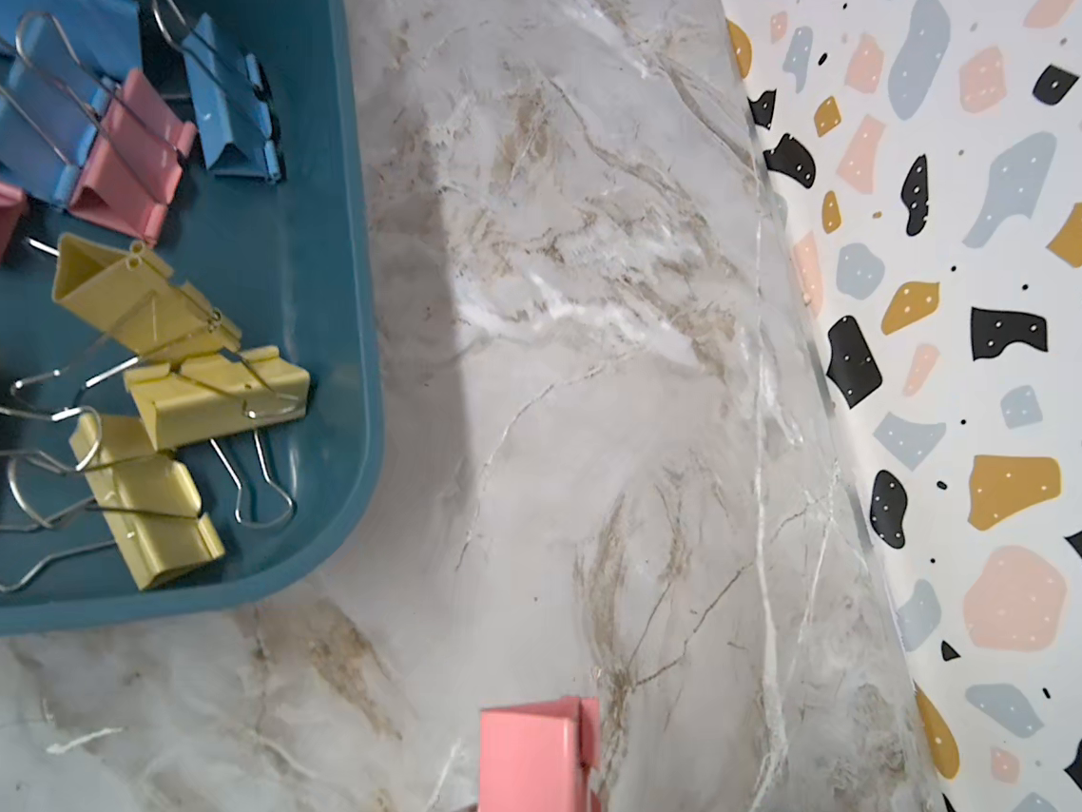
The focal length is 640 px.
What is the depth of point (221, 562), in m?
0.220
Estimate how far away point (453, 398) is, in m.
0.286
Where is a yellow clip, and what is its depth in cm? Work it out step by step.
Pixel: (212, 396)
Edges: (211, 355), (231, 434)
Span in pixels = √((231 - 211)² + (434 - 355)²) = 81 px
True span ≈ 2.7 cm
Distance from the camera = focal length · true span / span in pixels = 640 · 2.7 / 81 = 21.3 cm
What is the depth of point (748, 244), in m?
0.426
